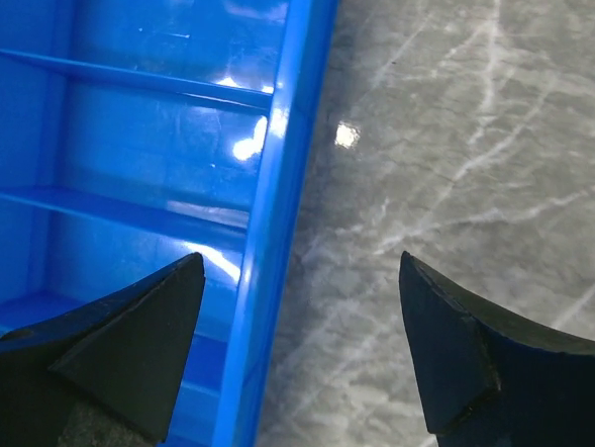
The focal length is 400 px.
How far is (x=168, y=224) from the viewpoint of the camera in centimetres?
25.8

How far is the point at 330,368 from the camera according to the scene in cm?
27.4

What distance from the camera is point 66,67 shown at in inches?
9.63

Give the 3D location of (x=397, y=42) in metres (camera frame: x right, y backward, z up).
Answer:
(0.062, -0.241, 0.112)

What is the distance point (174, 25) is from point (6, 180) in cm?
14.7

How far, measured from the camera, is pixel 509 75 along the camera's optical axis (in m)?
0.230

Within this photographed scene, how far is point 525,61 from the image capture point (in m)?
0.227

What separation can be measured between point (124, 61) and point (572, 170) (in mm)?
298

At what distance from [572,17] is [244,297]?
0.792ft

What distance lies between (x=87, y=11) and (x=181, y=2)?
0.070m

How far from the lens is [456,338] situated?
88 millimetres

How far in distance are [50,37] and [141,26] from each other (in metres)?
0.059

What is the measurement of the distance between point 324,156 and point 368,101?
0.044 m

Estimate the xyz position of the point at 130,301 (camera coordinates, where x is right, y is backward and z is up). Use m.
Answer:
(-0.041, -0.099, -0.019)

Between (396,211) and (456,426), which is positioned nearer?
(456,426)

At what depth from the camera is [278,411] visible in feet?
0.940

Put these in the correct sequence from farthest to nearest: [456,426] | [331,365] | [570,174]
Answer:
[331,365] → [570,174] → [456,426]

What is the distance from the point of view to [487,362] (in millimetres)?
72

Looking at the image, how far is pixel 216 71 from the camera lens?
26.2 cm

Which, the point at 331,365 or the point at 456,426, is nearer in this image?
the point at 456,426

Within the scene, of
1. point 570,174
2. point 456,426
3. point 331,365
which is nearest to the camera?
point 456,426

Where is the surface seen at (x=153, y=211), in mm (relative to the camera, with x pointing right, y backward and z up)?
(-99, -275, 8)
